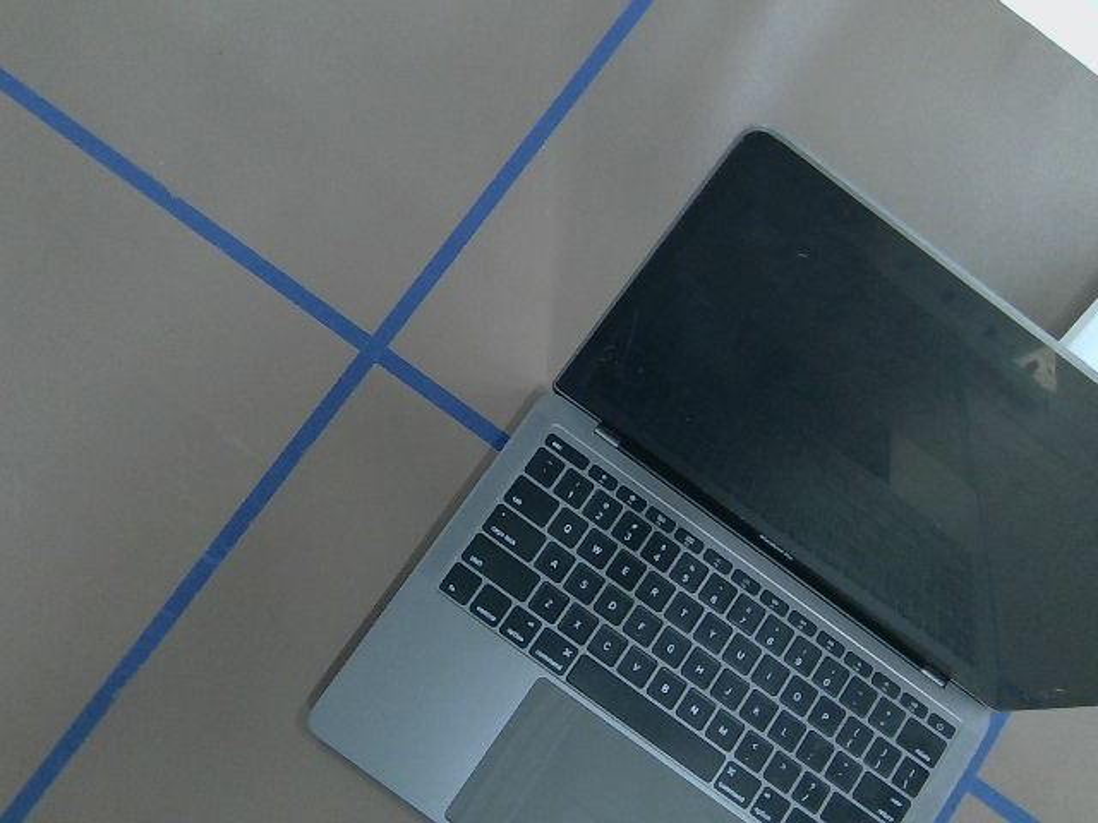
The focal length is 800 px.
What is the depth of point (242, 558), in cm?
41.3
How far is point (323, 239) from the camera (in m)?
0.434
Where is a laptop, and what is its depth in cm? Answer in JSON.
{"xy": [748, 582], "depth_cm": 43.4}
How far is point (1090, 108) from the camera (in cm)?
48.8
